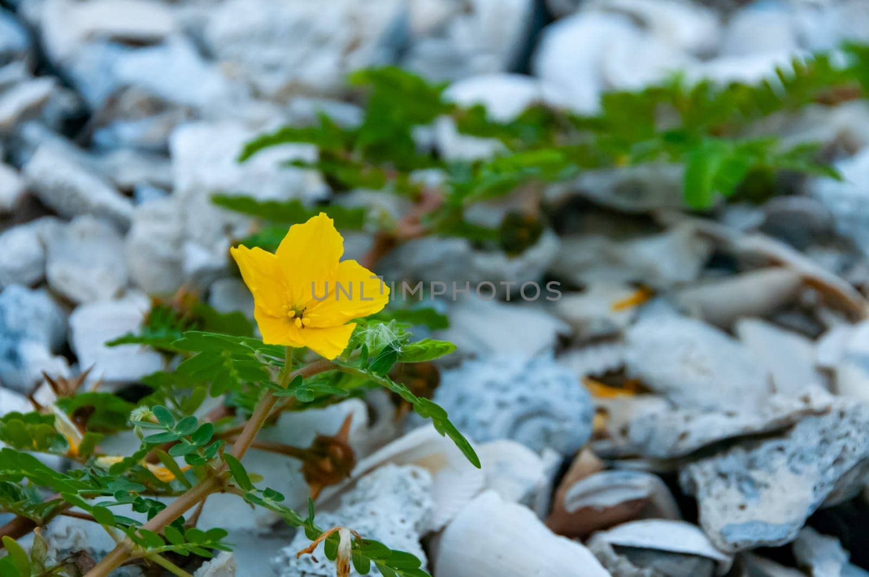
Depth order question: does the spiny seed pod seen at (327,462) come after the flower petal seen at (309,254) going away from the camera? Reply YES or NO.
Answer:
YES
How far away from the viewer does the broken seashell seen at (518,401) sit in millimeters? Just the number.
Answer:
273
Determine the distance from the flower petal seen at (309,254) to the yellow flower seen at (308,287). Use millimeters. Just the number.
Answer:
7
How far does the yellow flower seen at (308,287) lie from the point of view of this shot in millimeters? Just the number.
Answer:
195
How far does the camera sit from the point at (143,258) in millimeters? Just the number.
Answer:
310
